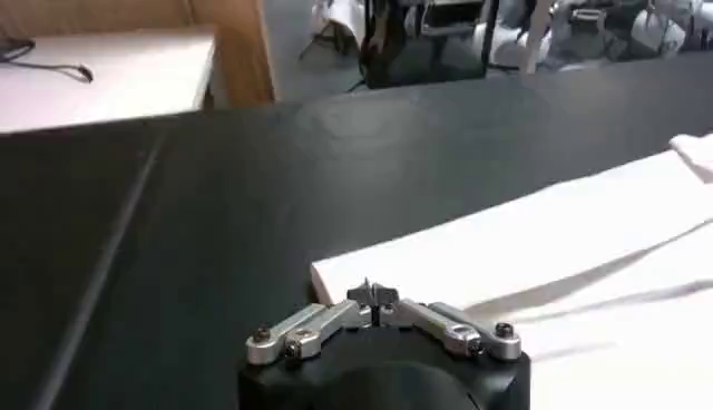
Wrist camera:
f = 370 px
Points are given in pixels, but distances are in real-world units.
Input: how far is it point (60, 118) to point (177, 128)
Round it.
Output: Roughly 24 cm.
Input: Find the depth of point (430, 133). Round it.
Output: Roughly 49 cm.
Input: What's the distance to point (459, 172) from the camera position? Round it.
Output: Maybe 42 cm.
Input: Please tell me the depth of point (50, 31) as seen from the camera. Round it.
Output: The depth is 106 cm.
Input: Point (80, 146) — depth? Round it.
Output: It's about 51 cm away.
